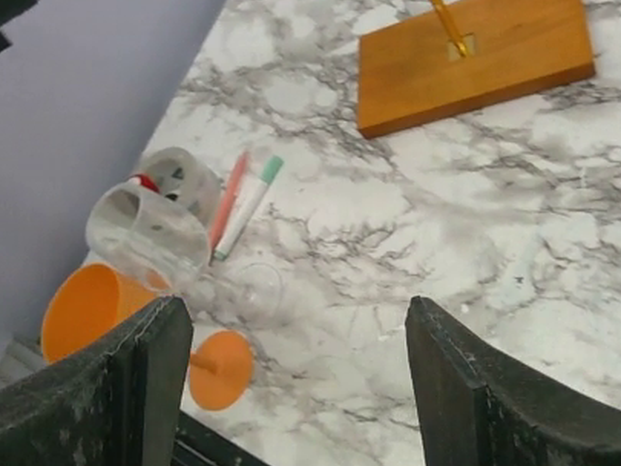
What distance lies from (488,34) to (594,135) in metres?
0.140

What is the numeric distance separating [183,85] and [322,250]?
366 mm

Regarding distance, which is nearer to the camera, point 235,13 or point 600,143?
point 600,143

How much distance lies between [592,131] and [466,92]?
11.1 cm

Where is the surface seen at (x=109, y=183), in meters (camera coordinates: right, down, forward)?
(-0.267, -0.066, 0.802)

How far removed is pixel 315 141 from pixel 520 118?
20.9 cm

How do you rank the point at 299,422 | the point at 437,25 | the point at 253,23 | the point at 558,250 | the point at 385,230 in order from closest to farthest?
1. the point at 558,250
2. the point at 299,422
3. the point at 385,230
4. the point at 437,25
5. the point at 253,23

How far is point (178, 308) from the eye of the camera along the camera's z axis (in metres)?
0.138

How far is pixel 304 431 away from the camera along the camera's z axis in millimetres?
493

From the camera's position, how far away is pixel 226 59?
77.1 centimetres

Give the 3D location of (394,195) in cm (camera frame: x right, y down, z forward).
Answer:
(7.6, -3.4, 54.4)

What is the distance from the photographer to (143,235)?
1.461 feet

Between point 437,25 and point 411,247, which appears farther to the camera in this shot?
point 437,25

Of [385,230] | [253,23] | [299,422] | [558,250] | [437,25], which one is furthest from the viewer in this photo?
[253,23]

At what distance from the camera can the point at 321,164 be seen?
1.991 ft

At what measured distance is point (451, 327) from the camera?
0.118 m

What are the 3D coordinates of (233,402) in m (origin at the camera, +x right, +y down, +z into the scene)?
(-0.069, 0.152, 0.541)

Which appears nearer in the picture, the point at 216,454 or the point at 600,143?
the point at 600,143

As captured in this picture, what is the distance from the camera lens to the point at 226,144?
69.7cm

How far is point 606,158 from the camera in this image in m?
0.456

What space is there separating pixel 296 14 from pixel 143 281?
420 mm

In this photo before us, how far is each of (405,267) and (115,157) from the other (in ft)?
1.537

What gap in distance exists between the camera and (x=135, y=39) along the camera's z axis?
2.599 ft
